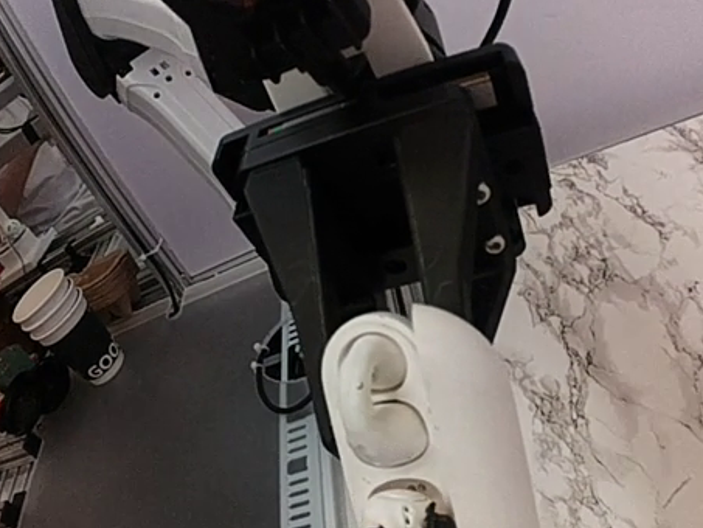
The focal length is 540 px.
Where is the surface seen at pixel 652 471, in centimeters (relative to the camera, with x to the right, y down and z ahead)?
(20.0, 13.9, 30.1)

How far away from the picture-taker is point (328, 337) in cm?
12.4

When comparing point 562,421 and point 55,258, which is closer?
point 562,421

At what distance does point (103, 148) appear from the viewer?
2.023ft

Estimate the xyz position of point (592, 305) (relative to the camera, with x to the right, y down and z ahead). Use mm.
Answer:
(207, 35, 428)

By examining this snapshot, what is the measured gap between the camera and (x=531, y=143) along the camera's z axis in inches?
5.93

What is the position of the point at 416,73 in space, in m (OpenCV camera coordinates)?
(0.019, -0.056, 0.149)

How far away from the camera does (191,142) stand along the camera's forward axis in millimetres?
423

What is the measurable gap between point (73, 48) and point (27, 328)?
35.2 centimetres

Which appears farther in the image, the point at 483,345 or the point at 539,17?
the point at 539,17

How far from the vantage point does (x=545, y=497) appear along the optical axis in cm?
32.4

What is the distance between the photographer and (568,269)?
1.546 feet

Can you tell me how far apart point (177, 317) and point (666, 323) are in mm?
575

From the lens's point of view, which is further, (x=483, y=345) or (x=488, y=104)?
(x=488, y=104)

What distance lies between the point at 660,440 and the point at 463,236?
0.30 meters

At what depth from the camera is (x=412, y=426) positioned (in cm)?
10.2

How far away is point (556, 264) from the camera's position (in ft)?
1.58

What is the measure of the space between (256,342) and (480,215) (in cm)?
46.7

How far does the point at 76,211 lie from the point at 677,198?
4.174 feet

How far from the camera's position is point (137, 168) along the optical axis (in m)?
0.64

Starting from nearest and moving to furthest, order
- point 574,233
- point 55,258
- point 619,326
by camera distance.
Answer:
point 619,326, point 574,233, point 55,258

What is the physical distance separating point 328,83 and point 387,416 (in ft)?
0.32

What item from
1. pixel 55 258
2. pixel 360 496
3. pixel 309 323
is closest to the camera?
pixel 360 496
